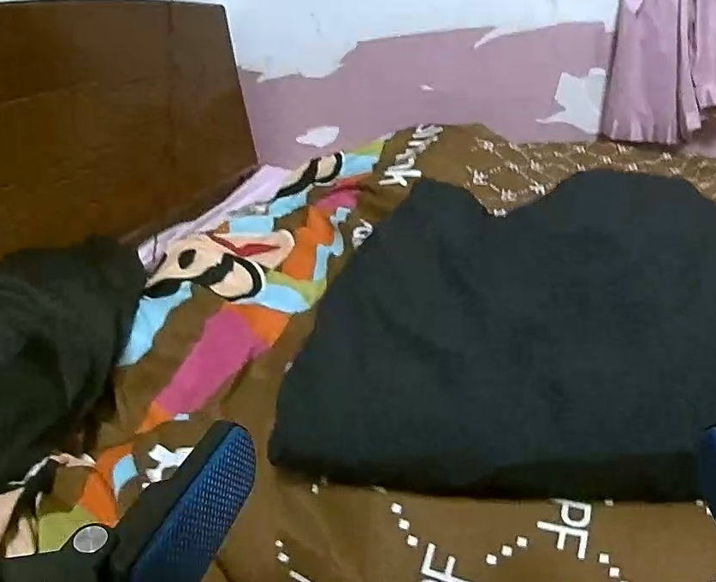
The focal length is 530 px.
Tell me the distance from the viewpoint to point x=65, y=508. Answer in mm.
322 millimetres
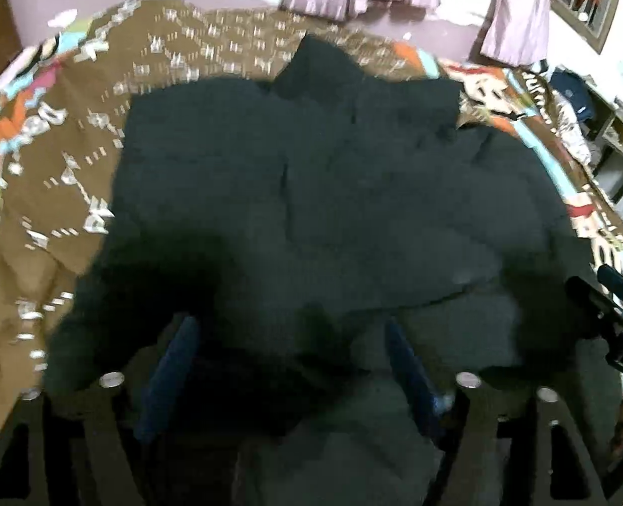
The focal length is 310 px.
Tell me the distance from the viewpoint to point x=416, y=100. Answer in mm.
324 millimetres
